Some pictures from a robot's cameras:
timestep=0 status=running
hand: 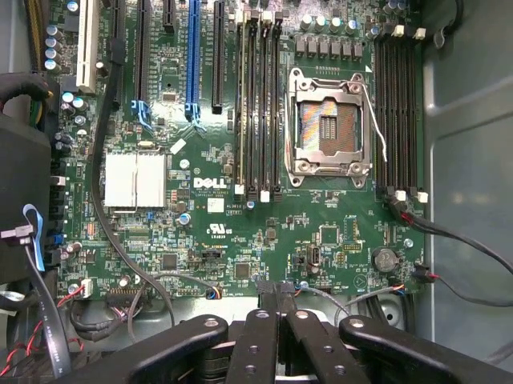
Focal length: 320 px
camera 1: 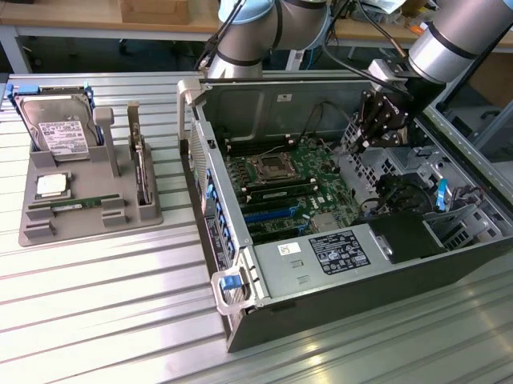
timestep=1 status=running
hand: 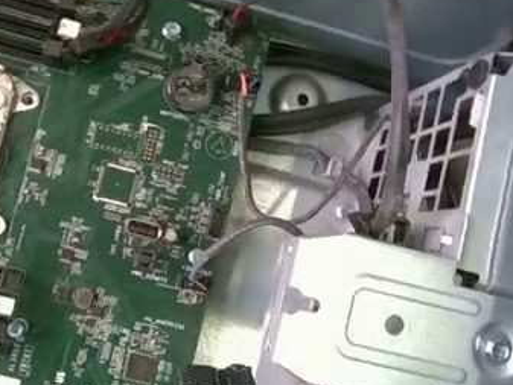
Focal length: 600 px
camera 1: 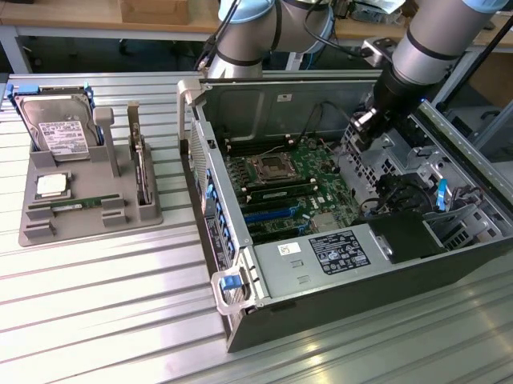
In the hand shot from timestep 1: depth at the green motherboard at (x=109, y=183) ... 25.5 centimeters.
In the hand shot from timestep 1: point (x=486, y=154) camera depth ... 21.1 centimeters.
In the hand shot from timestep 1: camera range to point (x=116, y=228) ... 25.4 centimeters.
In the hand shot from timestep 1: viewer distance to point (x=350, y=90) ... 30.4 centimeters.
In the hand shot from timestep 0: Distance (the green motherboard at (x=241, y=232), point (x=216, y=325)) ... 16.2 centimeters.
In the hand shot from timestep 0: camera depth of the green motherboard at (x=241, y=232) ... 26.1 centimeters.
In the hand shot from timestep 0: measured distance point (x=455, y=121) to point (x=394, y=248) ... 11.6 centimeters.
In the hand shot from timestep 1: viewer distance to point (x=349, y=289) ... 19.1 centimeters.
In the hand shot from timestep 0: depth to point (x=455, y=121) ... 25.2 centimeters.
